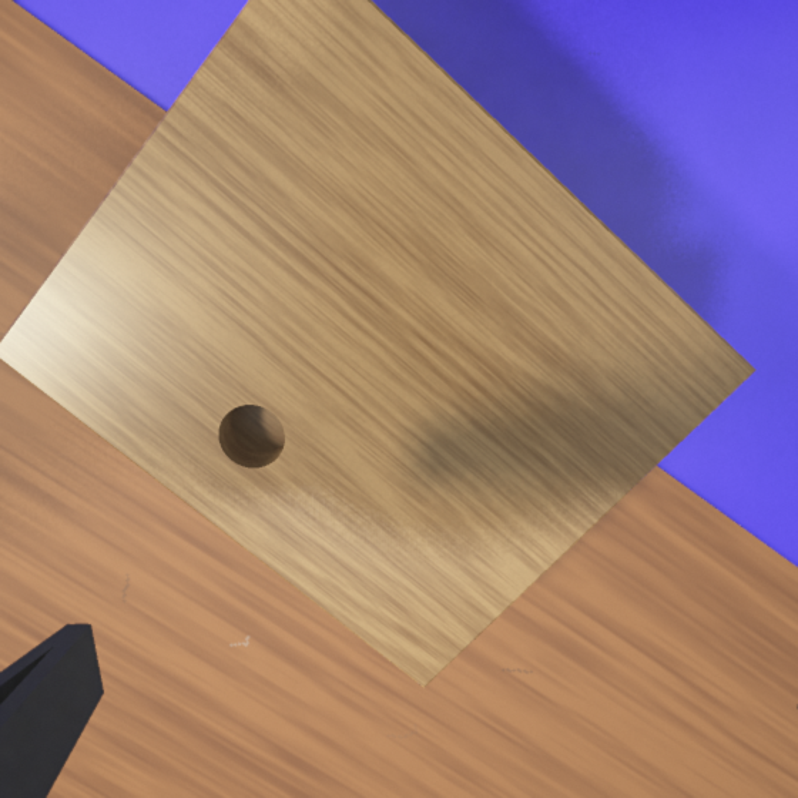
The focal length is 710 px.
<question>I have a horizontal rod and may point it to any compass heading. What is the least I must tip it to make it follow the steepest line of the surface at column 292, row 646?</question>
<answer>0 deg</answer>
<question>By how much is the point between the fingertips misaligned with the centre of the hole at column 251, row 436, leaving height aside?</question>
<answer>3.2 cm</answer>
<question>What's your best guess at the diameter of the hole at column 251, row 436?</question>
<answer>1.2 cm</answer>
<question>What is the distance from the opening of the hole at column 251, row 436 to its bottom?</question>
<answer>0.9 cm</answer>
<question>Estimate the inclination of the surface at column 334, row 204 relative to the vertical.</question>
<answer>90 deg</answer>
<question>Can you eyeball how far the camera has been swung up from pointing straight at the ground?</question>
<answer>15 deg</answer>
